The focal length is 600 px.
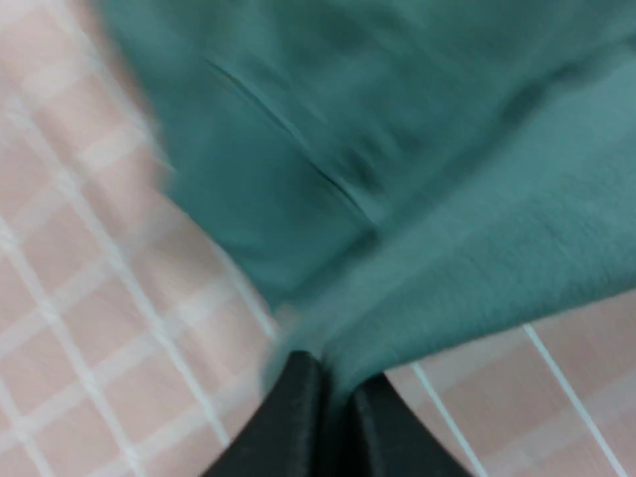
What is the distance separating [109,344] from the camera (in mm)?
288

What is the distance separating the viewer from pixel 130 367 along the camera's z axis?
286 millimetres

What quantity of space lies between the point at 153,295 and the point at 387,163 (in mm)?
126

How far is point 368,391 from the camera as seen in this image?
0.097m

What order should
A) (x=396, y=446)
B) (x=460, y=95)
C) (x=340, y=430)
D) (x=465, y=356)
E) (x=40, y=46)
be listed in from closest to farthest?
(x=396, y=446) < (x=340, y=430) < (x=460, y=95) < (x=465, y=356) < (x=40, y=46)

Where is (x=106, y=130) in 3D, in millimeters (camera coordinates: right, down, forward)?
(-98, -50, 279)

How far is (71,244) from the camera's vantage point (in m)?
0.289

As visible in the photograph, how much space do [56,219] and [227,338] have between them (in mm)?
102

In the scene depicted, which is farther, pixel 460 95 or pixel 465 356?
pixel 465 356

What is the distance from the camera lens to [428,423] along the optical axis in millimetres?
252

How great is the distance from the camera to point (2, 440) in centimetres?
30.4

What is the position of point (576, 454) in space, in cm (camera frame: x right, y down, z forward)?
(10.4, 8.7, 24.0)

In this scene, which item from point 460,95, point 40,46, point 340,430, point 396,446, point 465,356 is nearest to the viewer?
point 396,446

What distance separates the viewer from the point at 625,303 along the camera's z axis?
234 mm

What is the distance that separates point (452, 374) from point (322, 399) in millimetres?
162

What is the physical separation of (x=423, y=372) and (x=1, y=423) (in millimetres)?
215

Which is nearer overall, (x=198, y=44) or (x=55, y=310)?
(x=198, y=44)

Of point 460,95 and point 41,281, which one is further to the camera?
point 41,281

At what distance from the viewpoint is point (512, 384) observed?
245 mm

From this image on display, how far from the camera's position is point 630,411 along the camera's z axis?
0.235m

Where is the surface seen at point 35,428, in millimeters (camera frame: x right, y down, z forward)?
(-141, 95, 300)

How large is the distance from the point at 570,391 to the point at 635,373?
0.025m
